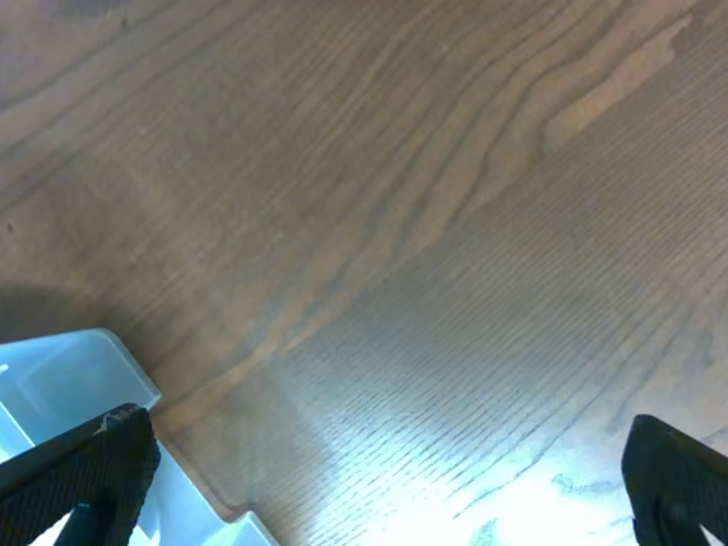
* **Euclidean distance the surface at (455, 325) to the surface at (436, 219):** 7 centimetres
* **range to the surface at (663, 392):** 32 centimetres
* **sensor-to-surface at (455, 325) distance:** 33 centimetres
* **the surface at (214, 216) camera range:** 33 centimetres
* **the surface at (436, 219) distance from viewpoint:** 32 centimetres
